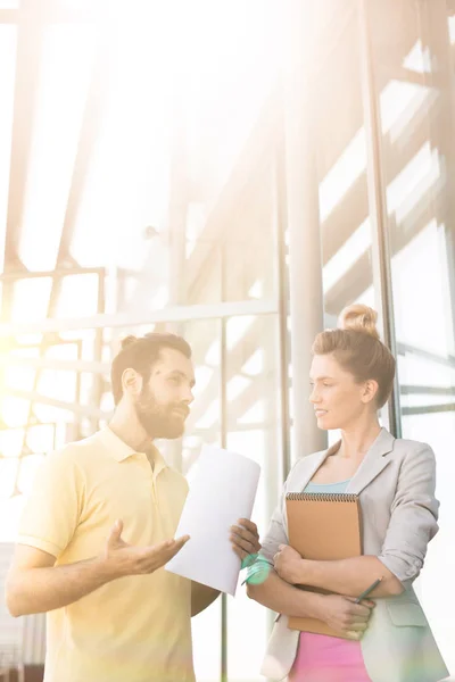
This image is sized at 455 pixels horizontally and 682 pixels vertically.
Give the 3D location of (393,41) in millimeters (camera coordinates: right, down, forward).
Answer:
(764, -1384, 3441)

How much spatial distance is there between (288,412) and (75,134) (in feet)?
10.5

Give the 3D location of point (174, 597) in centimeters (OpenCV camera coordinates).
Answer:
(-15, 74, 215)

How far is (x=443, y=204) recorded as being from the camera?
113 inches

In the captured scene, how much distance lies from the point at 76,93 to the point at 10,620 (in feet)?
14.2

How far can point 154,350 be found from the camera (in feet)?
8.24

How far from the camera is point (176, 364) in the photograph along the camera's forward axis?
2498 mm

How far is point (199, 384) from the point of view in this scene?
216 inches

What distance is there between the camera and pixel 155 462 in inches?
94.0

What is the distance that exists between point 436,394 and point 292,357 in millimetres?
1009

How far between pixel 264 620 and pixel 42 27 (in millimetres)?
4029

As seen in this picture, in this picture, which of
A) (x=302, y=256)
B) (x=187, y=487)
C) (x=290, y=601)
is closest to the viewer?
(x=290, y=601)

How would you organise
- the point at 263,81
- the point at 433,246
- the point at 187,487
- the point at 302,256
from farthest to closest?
the point at 263,81
the point at 302,256
the point at 433,246
the point at 187,487

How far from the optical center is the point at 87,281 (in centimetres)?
691

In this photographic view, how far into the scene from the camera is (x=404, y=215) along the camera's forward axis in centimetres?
316

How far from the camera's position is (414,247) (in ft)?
9.99

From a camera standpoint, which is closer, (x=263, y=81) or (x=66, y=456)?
(x=66, y=456)

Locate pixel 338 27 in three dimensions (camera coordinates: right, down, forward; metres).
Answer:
(0.59, -1.67, 3.97)

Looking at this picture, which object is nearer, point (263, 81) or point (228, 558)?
point (228, 558)

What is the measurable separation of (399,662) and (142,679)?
69cm

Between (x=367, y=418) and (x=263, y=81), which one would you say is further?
(x=263, y=81)

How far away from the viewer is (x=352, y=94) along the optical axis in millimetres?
3758

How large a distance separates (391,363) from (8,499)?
4682mm
